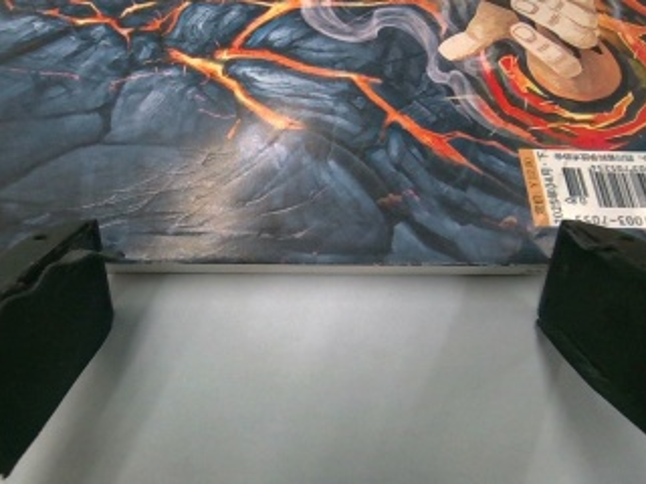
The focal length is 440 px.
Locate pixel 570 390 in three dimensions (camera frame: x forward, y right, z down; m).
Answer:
(0.084, 0.046, 0.028)

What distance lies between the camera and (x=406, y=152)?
0.098 meters

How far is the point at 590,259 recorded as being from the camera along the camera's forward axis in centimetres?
7.6

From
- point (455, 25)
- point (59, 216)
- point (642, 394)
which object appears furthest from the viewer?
point (455, 25)

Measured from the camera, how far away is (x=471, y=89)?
4.14 inches

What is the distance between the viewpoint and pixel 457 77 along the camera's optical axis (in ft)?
0.348

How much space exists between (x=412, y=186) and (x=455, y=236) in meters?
0.014

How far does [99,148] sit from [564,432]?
11.4cm

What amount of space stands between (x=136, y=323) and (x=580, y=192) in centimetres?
9.5

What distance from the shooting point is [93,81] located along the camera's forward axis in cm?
10.4

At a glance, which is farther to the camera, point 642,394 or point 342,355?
point 342,355

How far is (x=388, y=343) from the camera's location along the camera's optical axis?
0.092 metres

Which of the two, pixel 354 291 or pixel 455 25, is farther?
pixel 455 25

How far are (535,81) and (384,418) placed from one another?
85mm

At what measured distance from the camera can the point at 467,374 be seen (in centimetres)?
9.1

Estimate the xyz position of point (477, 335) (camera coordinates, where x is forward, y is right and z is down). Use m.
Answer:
(0.094, 0.032, 0.020)

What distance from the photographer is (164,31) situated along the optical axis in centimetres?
11.2

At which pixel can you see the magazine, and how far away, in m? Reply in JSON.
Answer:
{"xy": [273, 130], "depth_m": 0.101}
